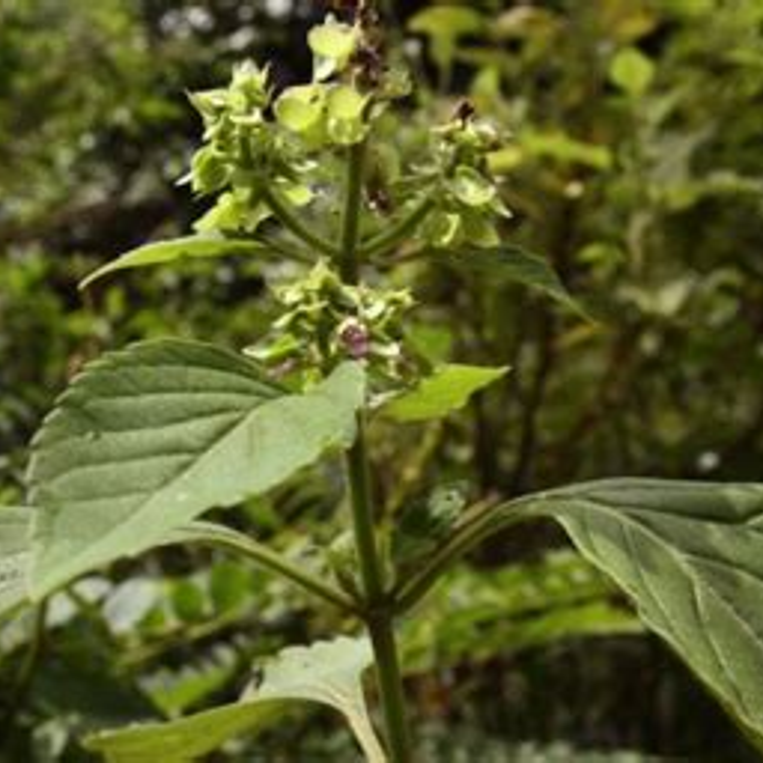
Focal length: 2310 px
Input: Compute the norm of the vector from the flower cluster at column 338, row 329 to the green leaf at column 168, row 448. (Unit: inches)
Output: 2 inches
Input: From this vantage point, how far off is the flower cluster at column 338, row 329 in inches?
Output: 15 inches
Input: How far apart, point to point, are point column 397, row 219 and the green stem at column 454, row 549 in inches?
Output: 2 inches
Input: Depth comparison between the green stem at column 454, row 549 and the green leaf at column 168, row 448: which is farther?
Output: The green stem
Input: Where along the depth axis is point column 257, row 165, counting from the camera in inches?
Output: 15 inches
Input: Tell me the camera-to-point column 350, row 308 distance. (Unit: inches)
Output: 15 inches
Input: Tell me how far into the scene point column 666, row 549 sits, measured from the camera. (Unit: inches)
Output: 15 inches
